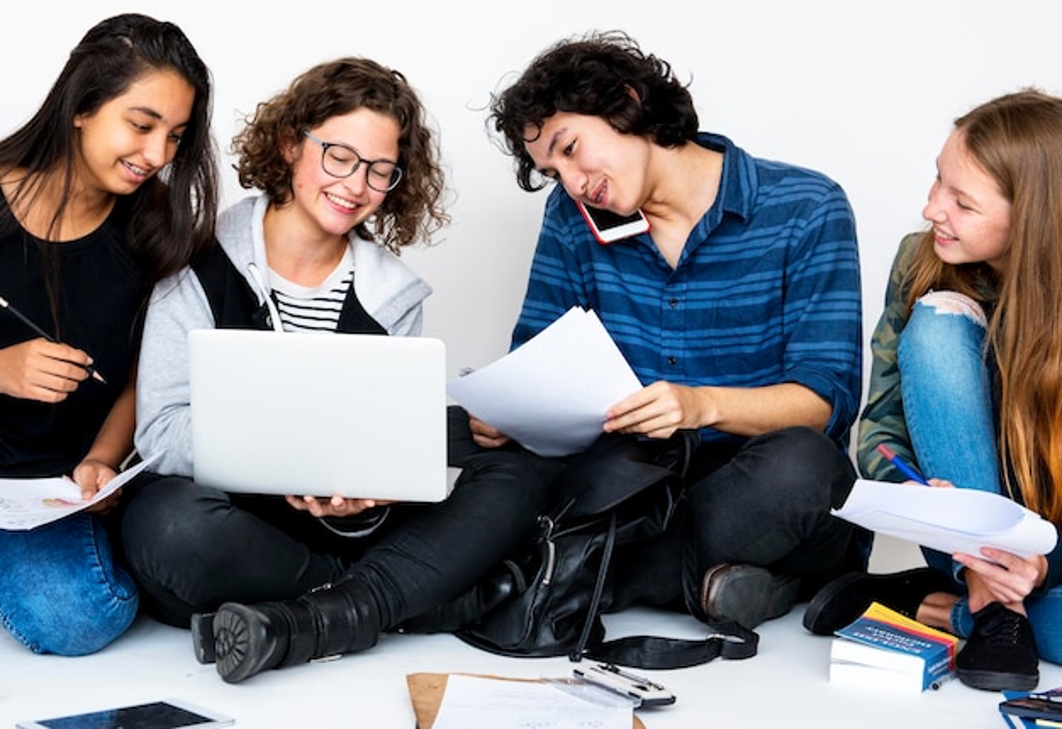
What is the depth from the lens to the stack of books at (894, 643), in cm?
224.2
